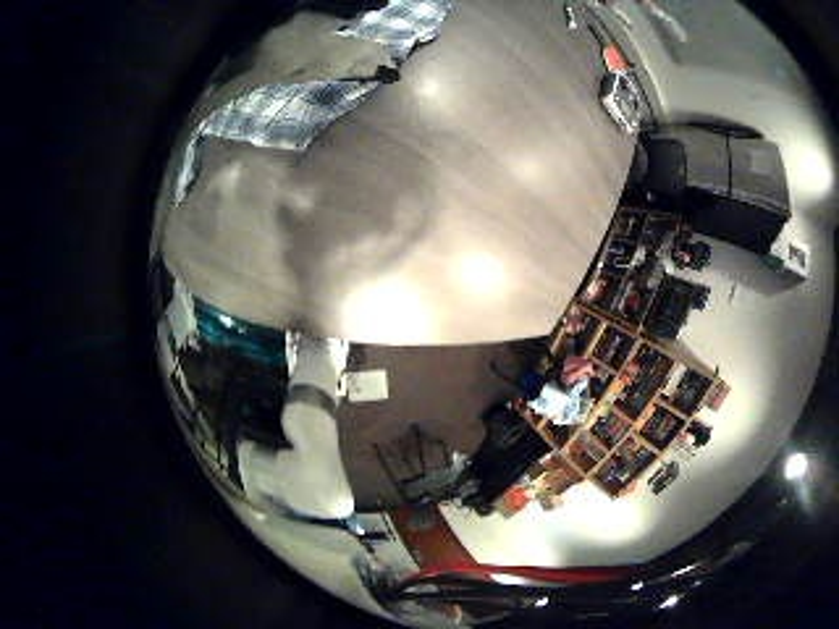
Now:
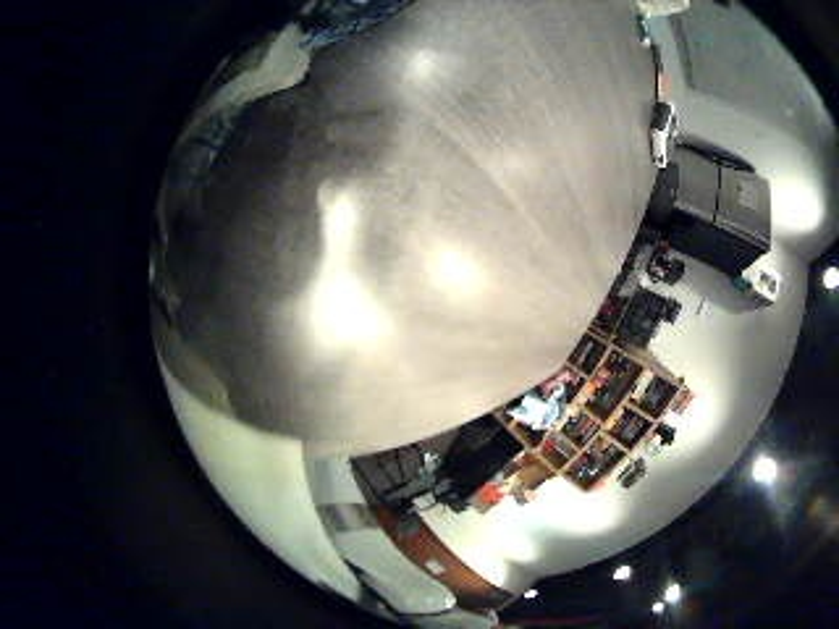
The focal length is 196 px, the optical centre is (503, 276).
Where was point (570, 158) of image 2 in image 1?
[476, 128]
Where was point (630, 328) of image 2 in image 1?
[658, 320]
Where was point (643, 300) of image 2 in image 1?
[670, 288]
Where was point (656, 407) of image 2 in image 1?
[690, 404]
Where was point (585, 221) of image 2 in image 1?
[514, 171]
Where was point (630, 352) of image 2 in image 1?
[659, 345]
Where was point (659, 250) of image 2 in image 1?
[682, 235]
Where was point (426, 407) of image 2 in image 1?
[389, 300]
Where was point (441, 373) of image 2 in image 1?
[398, 269]
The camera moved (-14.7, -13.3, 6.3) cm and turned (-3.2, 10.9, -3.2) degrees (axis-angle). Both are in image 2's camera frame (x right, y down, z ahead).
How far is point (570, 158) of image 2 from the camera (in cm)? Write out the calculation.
Same point in image 1: (476, 128)
Lens distortion: too large to triangulate
Depth by eye ≈ 17.9 cm
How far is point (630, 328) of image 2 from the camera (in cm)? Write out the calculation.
Same point in image 1: (658, 320)
Lens distortion: too large to triangulate
Depth by eye ≈ 164.7 cm
